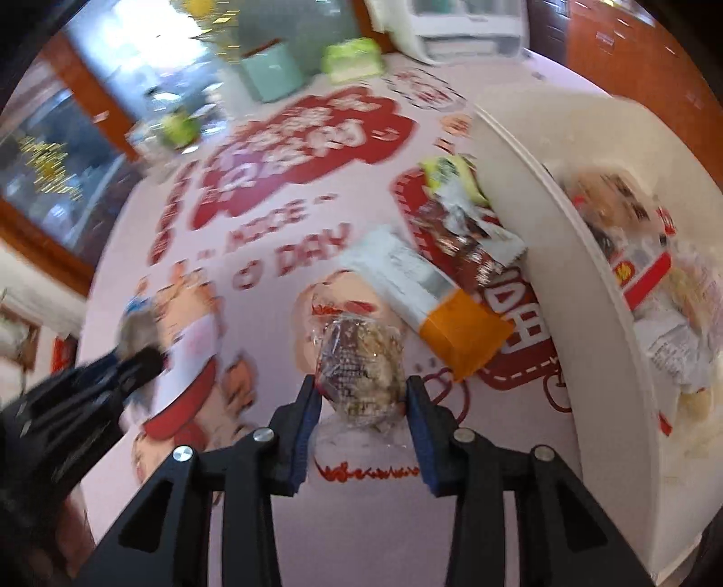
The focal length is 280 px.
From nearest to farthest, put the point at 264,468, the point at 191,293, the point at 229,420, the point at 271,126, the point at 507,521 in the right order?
the point at 264,468 → the point at 507,521 → the point at 229,420 → the point at 191,293 → the point at 271,126

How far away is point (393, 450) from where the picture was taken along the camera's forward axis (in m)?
0.153

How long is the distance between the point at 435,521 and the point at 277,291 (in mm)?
209

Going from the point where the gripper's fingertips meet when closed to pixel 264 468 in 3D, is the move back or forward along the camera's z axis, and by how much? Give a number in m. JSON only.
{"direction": "back", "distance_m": 0.063}

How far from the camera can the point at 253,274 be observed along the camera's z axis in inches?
9.38

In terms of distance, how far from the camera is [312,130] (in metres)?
0.323

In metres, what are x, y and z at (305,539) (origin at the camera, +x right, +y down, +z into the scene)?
(-0.039, 0.159, 0.140)

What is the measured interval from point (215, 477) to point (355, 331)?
0.083m

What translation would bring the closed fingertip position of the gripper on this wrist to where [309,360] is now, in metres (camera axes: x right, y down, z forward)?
(-0.039, -0.001, 0.062)

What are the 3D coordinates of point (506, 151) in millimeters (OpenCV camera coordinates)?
(82, -92, 123)

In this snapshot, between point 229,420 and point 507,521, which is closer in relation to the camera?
point 507,521

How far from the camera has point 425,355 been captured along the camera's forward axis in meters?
0.172

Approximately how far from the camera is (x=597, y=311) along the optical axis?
87mm

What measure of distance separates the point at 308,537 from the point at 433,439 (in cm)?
14.6

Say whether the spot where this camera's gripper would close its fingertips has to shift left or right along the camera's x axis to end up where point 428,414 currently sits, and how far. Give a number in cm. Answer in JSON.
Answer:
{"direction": "right", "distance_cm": 2.1}

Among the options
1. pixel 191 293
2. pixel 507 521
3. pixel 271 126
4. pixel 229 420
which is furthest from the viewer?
pixel 271 126

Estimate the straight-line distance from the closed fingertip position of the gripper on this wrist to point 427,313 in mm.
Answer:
60

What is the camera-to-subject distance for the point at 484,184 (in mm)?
187

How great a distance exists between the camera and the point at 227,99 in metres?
0.394

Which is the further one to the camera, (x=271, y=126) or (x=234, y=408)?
(x=271, y=126)

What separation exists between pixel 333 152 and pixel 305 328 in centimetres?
21.3

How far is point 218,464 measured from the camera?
0.065 m

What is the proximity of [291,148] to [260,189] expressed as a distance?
0.260ft

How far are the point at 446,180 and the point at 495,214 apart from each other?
4.8 centimetres

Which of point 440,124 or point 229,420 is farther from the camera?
point 440,124

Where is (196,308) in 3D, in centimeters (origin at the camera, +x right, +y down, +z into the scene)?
(-16.8, -0.3, 24.5)

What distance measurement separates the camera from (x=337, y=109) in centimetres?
33.5
